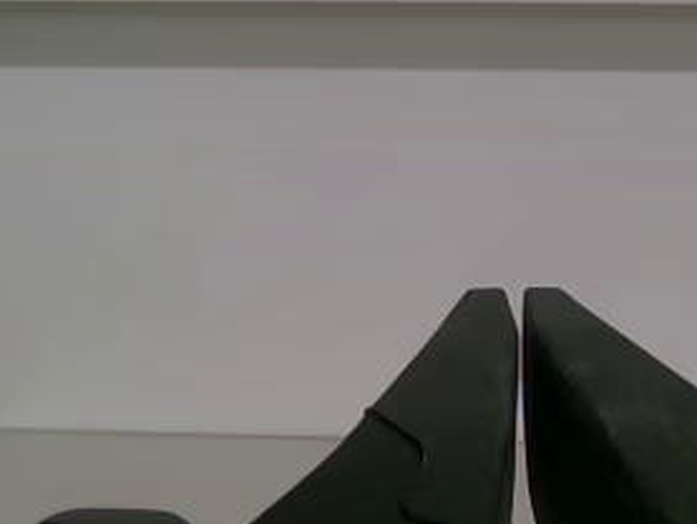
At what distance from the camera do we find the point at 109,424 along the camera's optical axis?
63.5 cm

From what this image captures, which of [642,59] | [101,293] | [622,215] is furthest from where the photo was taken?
[101,293]

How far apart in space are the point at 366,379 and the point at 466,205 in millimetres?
128

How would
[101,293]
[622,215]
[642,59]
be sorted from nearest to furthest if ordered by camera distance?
[642,59] < [622,215] < [101,293]

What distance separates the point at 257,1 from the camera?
18.73 inches

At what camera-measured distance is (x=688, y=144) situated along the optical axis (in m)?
0.533

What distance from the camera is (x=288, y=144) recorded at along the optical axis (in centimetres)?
54.9

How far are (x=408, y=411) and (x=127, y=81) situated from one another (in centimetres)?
49.2

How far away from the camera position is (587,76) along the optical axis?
521 mm

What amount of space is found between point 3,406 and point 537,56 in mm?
386

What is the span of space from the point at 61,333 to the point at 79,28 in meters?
0.187

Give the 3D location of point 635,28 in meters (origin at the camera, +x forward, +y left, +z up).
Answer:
(0.508, -0.151, 0.123)

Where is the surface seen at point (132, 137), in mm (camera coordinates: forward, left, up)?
(553, 119, 69)

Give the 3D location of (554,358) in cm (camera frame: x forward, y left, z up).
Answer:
(8.6, -1.8, -0.8)

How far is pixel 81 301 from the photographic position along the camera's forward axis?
0.599 m

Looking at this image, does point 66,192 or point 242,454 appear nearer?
point 66,192

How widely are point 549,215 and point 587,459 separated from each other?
1.612ft

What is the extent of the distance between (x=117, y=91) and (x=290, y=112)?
94 mm

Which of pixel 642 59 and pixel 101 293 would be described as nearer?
pixel 642 59

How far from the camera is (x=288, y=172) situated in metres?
0.556

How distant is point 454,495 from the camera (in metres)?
0.063

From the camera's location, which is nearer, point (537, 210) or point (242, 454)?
point (537, 210)

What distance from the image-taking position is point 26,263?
591 millimetres
